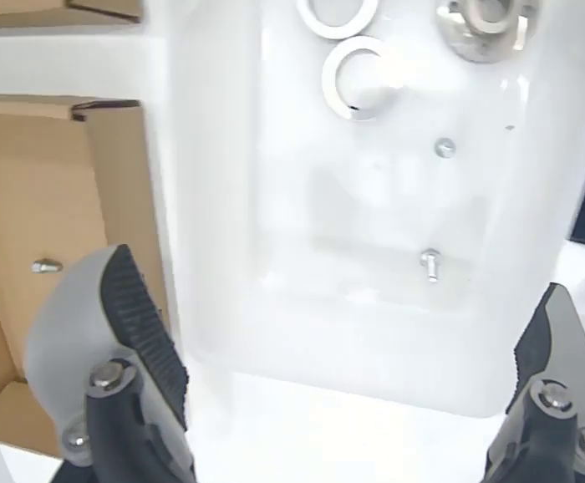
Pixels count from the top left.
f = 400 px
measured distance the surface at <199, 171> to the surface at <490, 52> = 21.7cm
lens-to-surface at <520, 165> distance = 25.2cm
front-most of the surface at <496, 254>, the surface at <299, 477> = The surface at <496, 254>
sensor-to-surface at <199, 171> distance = 31.8cm
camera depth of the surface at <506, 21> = 21.1cm
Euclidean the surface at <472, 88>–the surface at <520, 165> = 5.9cm
